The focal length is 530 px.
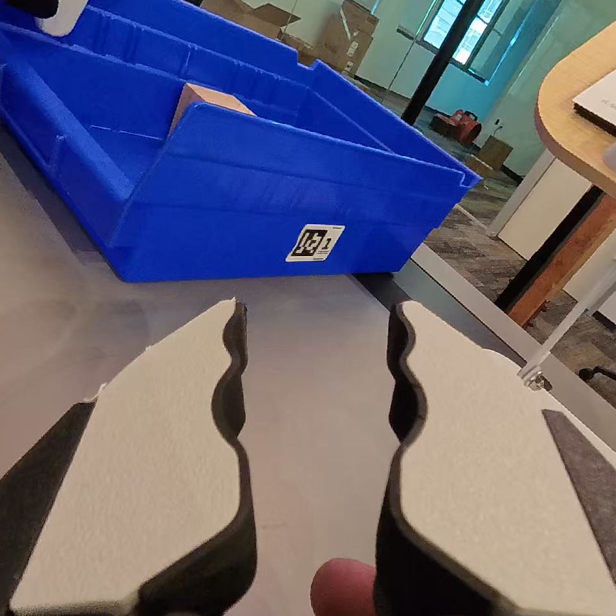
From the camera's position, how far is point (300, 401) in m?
0.267

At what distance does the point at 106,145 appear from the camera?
394mm

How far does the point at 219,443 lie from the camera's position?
0.270ft

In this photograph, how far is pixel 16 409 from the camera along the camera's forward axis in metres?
0.189

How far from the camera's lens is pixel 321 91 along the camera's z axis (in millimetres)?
519

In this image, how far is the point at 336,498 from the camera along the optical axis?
22.3cm

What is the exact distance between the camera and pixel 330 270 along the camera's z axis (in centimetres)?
39.1

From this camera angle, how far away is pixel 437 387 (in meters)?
0.095

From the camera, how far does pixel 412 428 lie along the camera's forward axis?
9.3 centimetres

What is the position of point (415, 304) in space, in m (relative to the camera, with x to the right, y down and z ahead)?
(0.026, 0.000, 0.123)

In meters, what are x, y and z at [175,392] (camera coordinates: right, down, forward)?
(-0.023, 0.015, 0.094)
